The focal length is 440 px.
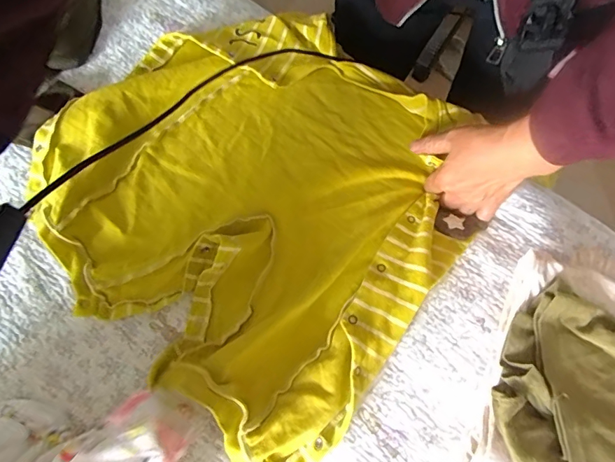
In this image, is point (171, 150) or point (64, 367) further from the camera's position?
point (171, 150)

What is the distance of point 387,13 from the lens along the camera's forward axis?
18.87 inches

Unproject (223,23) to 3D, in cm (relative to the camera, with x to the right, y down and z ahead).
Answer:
(-11.6, -28.5, 60.3)

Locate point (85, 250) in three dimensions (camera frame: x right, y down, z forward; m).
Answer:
(-0.240, 0.021, 0.468)

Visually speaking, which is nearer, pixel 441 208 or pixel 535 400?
pixel 535 400

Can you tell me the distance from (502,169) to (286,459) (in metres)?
0.34

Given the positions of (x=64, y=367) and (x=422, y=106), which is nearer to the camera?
(x=64, y=367)

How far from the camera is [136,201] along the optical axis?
1.644ft

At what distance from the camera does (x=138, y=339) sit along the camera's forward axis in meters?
0.45

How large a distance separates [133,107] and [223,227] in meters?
0.19

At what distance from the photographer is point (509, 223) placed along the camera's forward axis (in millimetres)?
508

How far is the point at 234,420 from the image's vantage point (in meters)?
0.37

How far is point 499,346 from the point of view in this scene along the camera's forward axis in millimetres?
420

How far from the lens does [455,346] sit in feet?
1.47

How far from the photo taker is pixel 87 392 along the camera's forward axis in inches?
17.15

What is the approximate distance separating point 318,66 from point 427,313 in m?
0.33

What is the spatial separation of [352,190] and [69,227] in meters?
0.31

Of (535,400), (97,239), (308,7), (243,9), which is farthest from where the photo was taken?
(308,7)

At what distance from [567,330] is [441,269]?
0.12 metres

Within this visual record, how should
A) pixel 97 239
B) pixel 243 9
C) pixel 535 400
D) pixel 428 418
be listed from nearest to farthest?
1. pixel 535 400
2. pixel 428 418
3. pixel 97 239
4. pixel 243 9

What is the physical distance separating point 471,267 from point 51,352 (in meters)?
0.45

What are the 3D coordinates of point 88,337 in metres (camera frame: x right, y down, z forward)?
(-0.231, 0.112, 0.457)

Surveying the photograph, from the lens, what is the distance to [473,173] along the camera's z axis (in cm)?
43.9
